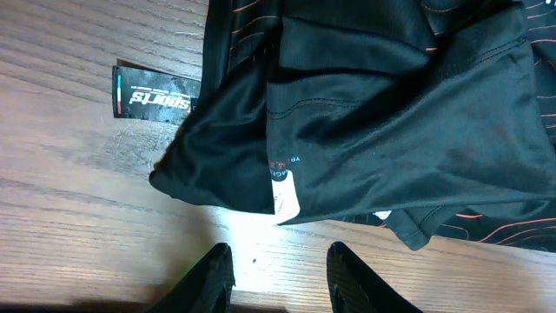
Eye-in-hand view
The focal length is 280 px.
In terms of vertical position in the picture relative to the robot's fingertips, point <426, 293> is further down.
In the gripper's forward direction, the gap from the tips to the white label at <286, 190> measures 81 millimeters.
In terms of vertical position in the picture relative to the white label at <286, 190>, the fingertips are further down.
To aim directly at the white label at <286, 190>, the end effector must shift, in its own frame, down.
